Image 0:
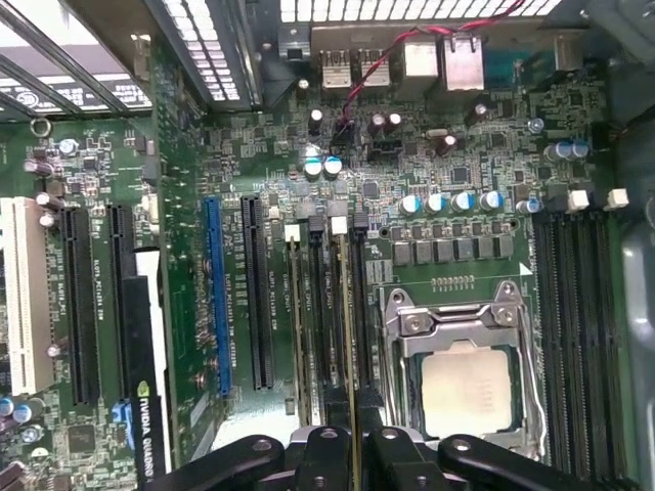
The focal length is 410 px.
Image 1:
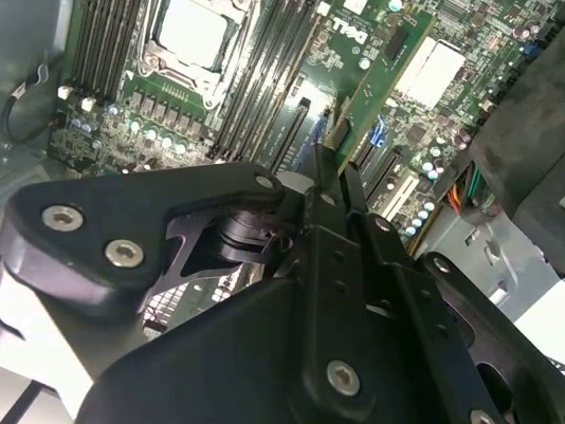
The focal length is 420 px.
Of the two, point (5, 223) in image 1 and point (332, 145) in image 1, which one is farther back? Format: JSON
{"answer": "point (332, 145) in image 1"}
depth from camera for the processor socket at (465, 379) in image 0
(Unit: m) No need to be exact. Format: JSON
{"answer_m": 0.19}
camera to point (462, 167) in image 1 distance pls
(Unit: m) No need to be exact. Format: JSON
{"answer_m": 0.30}
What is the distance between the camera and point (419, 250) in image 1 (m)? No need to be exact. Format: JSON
{"answer_m": 0.35}
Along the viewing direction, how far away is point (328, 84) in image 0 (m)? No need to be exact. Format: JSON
{"answer_m": 0.18}
